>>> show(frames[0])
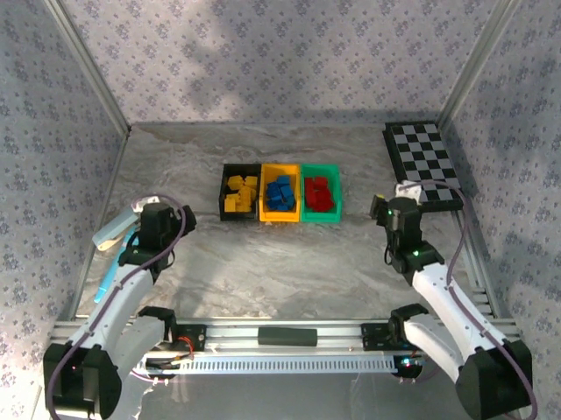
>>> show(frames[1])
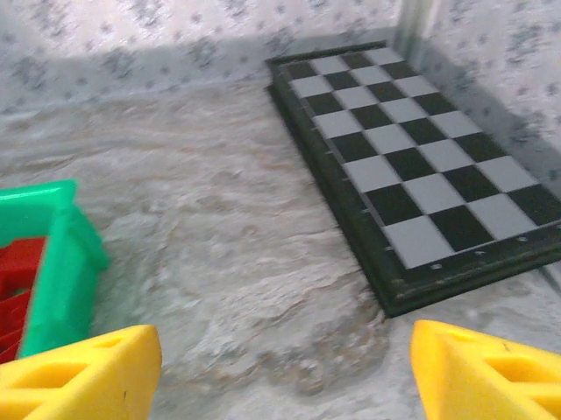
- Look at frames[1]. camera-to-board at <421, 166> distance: 326 mm
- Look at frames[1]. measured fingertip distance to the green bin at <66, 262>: 213 mm
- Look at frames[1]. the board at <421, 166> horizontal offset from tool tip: 133 mm right
